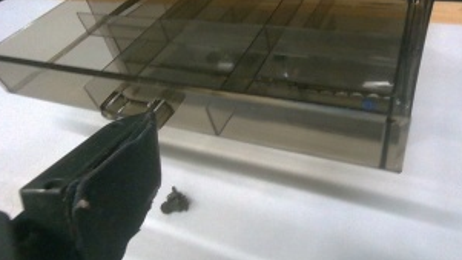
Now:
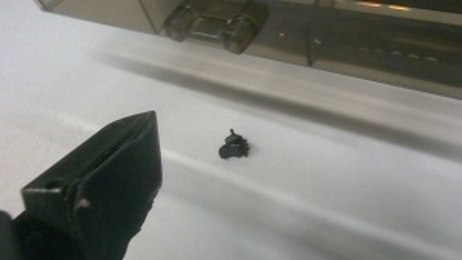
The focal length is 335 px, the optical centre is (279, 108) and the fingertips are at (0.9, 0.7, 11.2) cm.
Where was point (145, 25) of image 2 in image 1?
[91, 104]
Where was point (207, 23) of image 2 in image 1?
[135, 106]
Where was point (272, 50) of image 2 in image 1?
[189, 124]
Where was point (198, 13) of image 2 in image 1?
[129, 97]
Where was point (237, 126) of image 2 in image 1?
[179, 183]
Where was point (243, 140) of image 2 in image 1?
[183, 196]
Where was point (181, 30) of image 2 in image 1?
[114, 111]
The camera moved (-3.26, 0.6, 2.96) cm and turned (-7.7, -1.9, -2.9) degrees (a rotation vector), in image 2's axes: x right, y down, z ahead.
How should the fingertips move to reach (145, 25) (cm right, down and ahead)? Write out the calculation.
In image 1: (91, 104)
Lens distortion: small
Without the rotation = (91, 104) rotated by (7.7, 1.9, 2.9) degrees = (105, 50)
Shift in x = 105 − 145 = -40 px
Pixels from centre = 105 − 279 = -174 px
Depth = (focal length × move right − pixels from centre × move ahead) ÷ shift = (335 × (-3.26) − (-174) × 2.96) ÷ (-40) = (-1092.1 − (-515.04)) ÷ (-40) = -577.06 ÷ (-40) = 14.4 cm
Right of the camera = (x − centre x) × depth ÷ focal length = (145 − 279) × 14.4 ÷ 335 = -5.8 cm
Down from the camera = (y − centre y) × depth ÷ focal length = (25 − 108) × 14.4 ÷ 335 = -3.6 cm
Offset = (right, down, depth) − fingertips = (-5.8, -3.6, 14.4) − (0.9, 0.7, 11.2) = (-6.7, -4.3, 3.2) cm
Between the fingers? no
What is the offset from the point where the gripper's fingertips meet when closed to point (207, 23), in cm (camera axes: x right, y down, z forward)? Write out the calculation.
In image 1: (135, 106)
Lens distortion: small
Without the rotation = (135, 106) rotated by (7.7, 1.9, 2.9) degrees = (148, 54)
Shift in x = 148 − 207 = -59 px
Pixels from centre = 148 − 279 = -131 px
Depth = (focal length × move right − pixels from centre × move ahead) ÷ shift = (335 × (-3.26) − (-131) × 2.96) ÷ (-59) = (-1092.1 − (-387.76)) ÷ (-59) = -704.34 ÷ (-59) = 11.9 cm
Right of the camera = (x − centre x) × depth ÷ focal length = (207 − 279) × 11.9 ÷ 335 = -2.6 cm
Down from the camera = (y − centre y) × depth ÷ focal length = (23 − 108) × 11.9 ÷ 335 = -3.0 cm
Offset = (right, down, depth) − fingertips = (-2.6, -3.0, 11.9) − (0.9, 0.7, 11.2) = (-3.5, -3.7, 0.7) cm
Between the fingers? no
